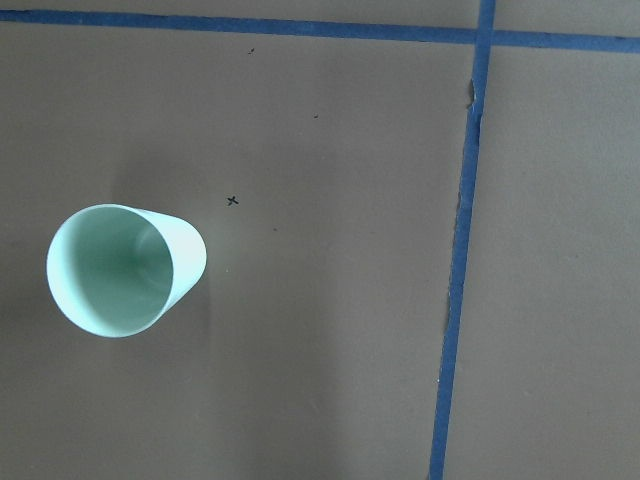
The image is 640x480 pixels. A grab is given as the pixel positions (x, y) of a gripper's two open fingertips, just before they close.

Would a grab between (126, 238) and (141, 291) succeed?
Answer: No

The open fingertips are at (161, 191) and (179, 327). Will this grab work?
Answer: Yes

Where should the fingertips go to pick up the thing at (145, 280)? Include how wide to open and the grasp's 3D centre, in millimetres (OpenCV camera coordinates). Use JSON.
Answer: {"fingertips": [[112, 195], [155, 333]], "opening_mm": 90, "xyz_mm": [-117, 17, 289]}

